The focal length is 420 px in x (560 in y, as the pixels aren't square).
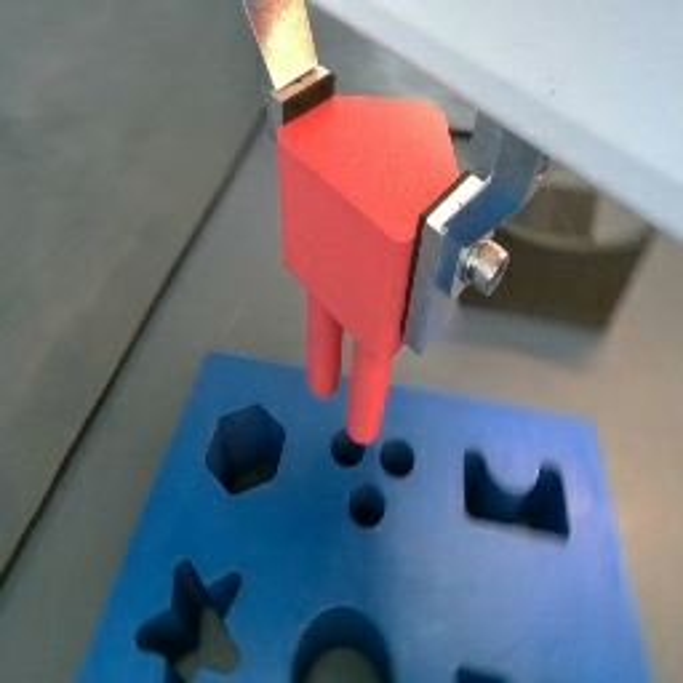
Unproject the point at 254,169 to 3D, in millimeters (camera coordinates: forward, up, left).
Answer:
(469, 148, 88)

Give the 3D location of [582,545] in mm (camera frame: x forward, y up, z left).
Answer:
(196, -71, -118)

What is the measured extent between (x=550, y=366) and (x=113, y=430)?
0.323m

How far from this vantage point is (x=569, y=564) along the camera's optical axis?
0.627 ft

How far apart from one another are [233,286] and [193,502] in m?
0.188

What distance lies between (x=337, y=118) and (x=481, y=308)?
10.02 inches

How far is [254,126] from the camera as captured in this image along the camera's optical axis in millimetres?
512

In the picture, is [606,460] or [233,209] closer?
[606,460]

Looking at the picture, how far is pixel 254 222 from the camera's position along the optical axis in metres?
0.417

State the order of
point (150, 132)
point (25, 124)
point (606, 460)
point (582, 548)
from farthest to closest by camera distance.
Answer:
point (150, 132) > point (25, 124) > point (606, 460) > point (582, 548)

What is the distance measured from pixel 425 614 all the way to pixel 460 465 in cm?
6.1

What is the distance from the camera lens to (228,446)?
0.250 m

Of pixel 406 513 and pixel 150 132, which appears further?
pixel 150 132

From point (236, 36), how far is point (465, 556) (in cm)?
52.1

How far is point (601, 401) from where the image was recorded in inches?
11.87

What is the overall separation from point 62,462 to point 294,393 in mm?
163

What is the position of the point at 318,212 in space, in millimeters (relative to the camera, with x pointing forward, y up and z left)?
(123, 29, 4)

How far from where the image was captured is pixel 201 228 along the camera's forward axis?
412 mm

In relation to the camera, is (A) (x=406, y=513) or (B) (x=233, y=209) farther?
(B) (x=233, y=209)

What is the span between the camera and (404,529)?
0.201 meters

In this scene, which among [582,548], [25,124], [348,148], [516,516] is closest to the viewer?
[348,148]

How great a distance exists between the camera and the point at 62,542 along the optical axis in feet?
0.817

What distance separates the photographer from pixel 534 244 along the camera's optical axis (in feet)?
1.006
